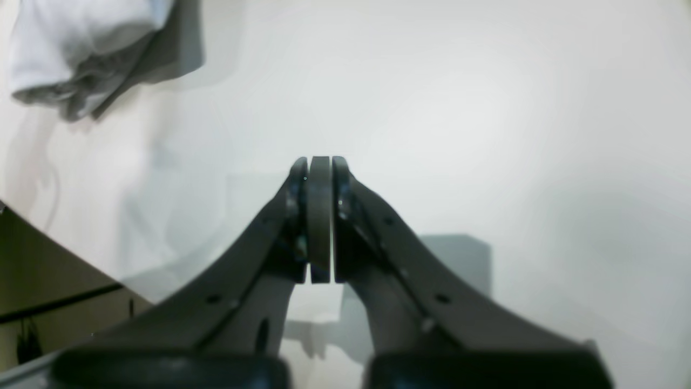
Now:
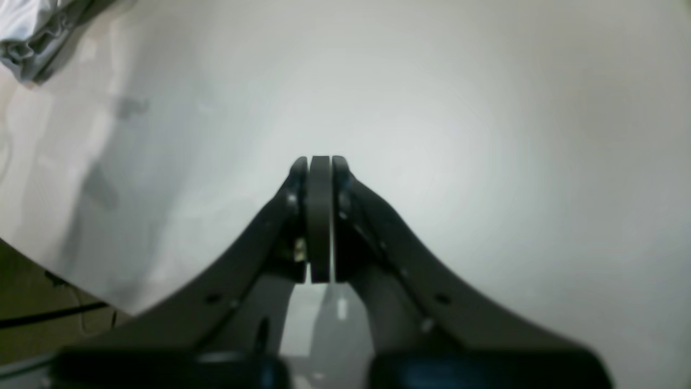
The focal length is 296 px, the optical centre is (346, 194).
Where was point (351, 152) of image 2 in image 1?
[360, 87]
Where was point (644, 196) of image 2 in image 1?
out of view
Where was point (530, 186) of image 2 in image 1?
[670, 106]
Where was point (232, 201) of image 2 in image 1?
[224, 172]
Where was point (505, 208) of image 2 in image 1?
[618, 149]
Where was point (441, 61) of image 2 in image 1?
out of view
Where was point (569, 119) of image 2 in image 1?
out of view
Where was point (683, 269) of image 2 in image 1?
out of view
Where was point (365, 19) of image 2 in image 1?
out of view
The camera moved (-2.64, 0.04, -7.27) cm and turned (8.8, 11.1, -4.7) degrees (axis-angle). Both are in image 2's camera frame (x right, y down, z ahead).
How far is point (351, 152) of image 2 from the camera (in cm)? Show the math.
Match in image 1: (360, 87)
Lens distortion: small
With the camera's turn undone = (360, 87) rotated by (-8.8, -11.1, 4.7) degrees = (310, 135)
Disparity in x = 310 - 351 = -41 px
Pixels from centre = 310 - 346 = -36 px
Depth = (focal length * move right - pixels from centre * move ahead) / disparity = (296 * (-2.64) - (-36) * (-7.27)) / (-41) = (-781.44 - 261.72) / (-41) = -1043.16 / (-41) = 25.4 cm
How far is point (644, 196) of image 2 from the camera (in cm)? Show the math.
Match in image 1: out of view, so can't triangulate
Estimated depth ~ 21.1 cm
